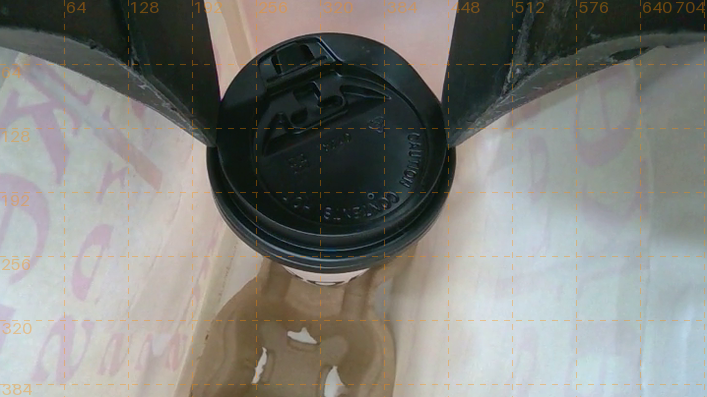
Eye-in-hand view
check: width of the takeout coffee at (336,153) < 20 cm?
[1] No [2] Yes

2

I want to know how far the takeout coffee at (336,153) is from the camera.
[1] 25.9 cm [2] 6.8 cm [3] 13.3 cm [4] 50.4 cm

3

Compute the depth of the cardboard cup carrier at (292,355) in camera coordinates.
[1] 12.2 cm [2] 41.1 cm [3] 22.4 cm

3

